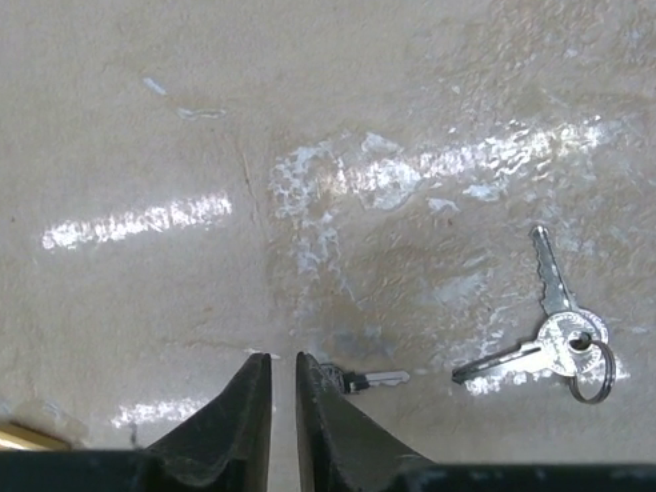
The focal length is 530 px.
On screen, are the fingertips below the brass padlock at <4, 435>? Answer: No.
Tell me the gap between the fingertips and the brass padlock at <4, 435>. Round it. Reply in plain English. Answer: Looks like 12 centimetres.
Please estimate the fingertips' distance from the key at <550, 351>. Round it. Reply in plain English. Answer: Close to 9 centimetres.
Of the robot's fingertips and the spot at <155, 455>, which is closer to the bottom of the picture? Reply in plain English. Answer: The spot at <155, 455> is nearer the bottom of the picture than the robot's fingertips.
